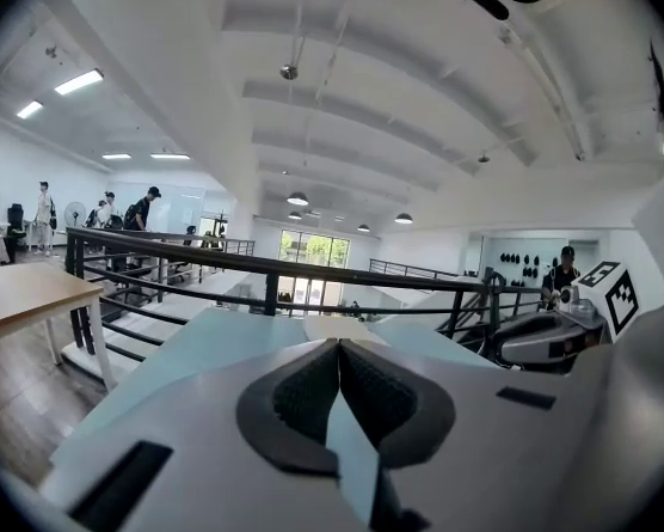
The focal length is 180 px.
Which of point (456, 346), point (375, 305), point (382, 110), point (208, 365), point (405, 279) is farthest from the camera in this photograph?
point (375, 305)

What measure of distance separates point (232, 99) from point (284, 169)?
110.77 inches

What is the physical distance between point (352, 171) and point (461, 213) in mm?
3261

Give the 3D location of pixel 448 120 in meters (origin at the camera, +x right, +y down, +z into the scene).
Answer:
(2.096, -2.591, 2.307)

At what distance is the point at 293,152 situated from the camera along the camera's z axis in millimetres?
4140

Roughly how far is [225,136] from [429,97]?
11.574ft

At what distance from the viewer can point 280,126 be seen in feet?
10.826

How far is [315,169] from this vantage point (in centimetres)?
491.3

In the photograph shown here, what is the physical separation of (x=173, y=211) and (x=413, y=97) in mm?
5968

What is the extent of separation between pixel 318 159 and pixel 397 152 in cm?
206.0

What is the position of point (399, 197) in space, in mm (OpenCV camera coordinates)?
(2374, -2380, 5838)

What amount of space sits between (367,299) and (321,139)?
602.0cm

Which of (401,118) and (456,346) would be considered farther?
(401,118)

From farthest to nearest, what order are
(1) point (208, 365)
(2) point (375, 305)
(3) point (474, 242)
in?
(2) point (375, 305) → (3) point (474, 242) → (1) point (208, 365)

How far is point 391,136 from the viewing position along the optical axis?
3.217 metres

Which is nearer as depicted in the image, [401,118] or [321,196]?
[401,118]

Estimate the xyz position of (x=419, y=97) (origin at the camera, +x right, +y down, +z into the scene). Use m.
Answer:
(1.411, -2.687, 2.026)

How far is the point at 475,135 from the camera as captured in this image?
7.841ft

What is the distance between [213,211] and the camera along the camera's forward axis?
433.7 cm

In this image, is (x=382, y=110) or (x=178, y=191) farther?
(x=178, y=191)

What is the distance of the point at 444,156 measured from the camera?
3.217 m

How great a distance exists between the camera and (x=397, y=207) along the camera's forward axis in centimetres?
628.7

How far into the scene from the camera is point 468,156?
3079 mm
